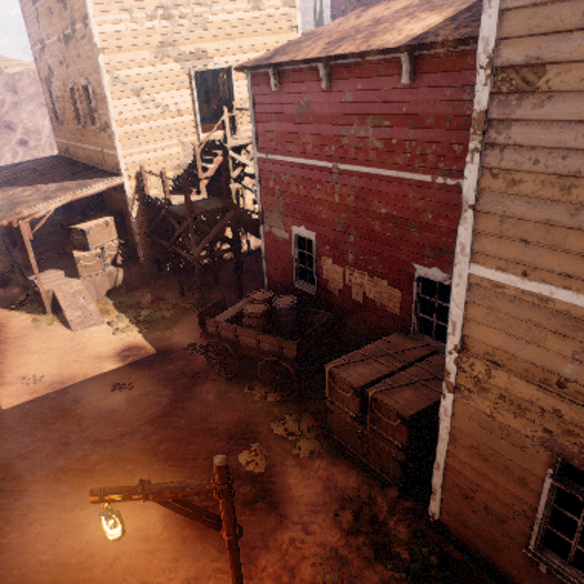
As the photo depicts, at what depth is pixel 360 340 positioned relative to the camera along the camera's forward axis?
477 inches

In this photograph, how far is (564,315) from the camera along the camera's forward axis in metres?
4.95

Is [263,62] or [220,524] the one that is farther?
[263,62]

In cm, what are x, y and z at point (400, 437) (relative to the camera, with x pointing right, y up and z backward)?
(181, -253, -876)

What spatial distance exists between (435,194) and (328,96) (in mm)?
3266

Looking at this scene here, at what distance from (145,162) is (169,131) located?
1427 mm

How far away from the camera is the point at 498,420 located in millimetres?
5852

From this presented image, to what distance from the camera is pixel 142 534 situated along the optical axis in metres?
8.26

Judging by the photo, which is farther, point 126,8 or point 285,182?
point 126,8

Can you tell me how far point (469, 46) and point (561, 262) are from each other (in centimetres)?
469

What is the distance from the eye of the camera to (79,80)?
17831mm

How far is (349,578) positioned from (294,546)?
999 mm

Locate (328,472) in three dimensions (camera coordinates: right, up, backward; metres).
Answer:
(0.65, -3.53, -9.59)

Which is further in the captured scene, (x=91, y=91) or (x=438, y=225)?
(x=91, y=91)

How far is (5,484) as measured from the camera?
9339 mm

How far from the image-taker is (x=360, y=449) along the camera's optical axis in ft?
32.0

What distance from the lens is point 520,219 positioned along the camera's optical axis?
5010mm

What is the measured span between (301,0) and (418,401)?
7594 centimetres

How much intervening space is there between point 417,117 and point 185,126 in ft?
36.2

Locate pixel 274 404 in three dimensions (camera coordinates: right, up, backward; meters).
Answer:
(-0.48, -2.70, -11.57)

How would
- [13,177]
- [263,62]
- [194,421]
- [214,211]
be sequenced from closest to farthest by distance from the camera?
[194,421] → [263,62] → [214,211] → [13,177]

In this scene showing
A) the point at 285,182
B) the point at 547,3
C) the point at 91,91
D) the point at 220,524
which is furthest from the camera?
the point at 91,91

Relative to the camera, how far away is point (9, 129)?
168 ft
